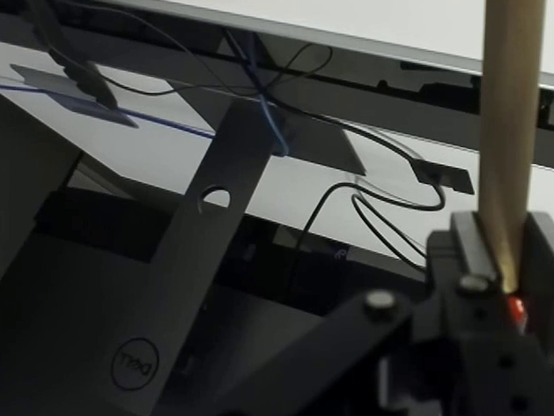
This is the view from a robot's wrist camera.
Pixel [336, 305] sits 0.83 m from the camera.
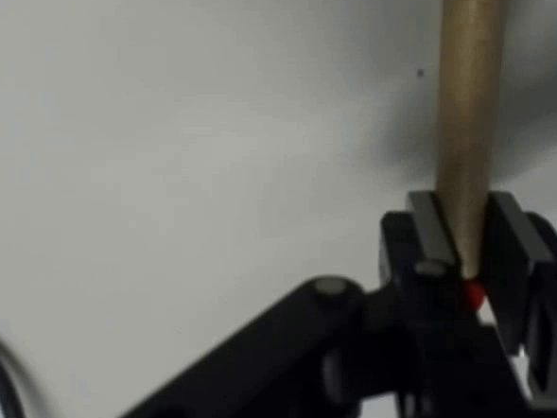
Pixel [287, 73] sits 0.17 m from the camera.
